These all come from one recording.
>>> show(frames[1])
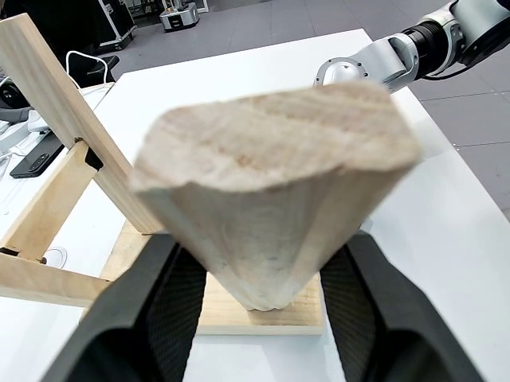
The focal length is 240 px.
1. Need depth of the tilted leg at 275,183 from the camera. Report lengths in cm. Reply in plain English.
About 4.1 centimeters.
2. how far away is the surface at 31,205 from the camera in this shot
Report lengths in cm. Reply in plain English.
I'd say 15.4 centimeters.
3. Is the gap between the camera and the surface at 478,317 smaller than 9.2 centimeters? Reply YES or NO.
NO
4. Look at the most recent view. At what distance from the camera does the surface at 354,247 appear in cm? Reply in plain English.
About 6.7 centimeters.
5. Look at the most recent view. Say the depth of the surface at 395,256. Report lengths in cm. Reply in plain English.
About 23.9 centimeters.
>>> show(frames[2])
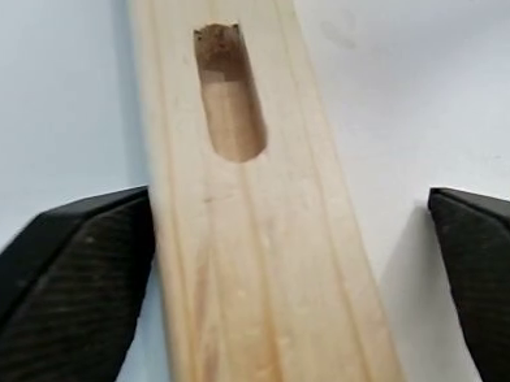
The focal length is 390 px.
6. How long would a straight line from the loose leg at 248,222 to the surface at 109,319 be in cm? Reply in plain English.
roughly 3.1 centimeters
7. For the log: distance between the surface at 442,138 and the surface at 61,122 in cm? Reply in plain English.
I get 10.6 centimeters.
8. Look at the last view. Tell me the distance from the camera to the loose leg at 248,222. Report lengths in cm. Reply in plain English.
Roughly 7.8 centimeters from the viewpoint.
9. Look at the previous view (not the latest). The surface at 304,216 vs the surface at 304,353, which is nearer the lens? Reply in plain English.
The surface at 304,216 is closer.
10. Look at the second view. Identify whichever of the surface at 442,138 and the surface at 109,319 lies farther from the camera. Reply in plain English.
That's the surface at 442,138.
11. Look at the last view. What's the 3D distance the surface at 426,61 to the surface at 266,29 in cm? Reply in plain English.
They're about 5.5 centimeters apart.
